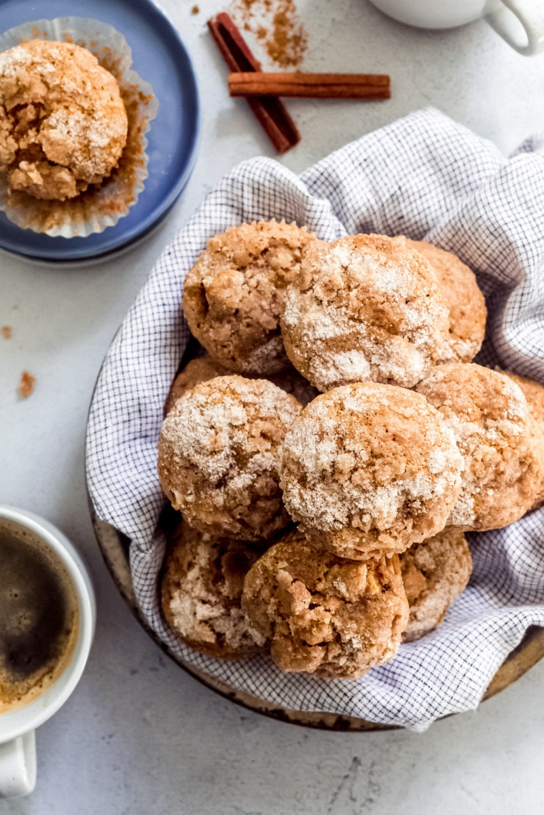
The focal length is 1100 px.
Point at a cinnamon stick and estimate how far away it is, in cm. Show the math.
Position in the image: (310, 85)
Opposite edges: (229, 84), (390, 87)
Apparent span = sqrt((390 - 229)^2 + (87 - 84)^2) = 161 px
Actual span: about 8.0 cm
Depth = focal length * actual span / apparent span = 1100 * 8.0 / 161 = 54.7 cm
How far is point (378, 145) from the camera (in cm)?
51.0
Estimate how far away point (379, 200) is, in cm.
51.0
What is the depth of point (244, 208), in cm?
50.7
